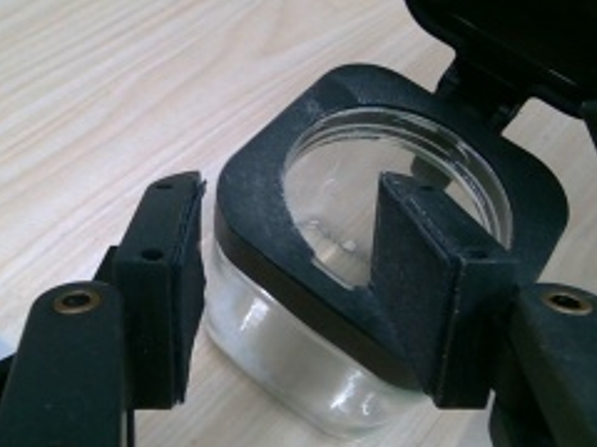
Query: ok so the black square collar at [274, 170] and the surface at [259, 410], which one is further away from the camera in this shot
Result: Probably the surface at [259, 410].
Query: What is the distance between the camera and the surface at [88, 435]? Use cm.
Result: Somewhere near 5.1 centimetres.
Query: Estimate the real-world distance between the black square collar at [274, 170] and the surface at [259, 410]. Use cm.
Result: About 9.1 centimetres.
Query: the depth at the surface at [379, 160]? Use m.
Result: Approximately 0.161 metres.
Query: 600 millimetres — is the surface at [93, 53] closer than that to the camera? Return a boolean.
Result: true
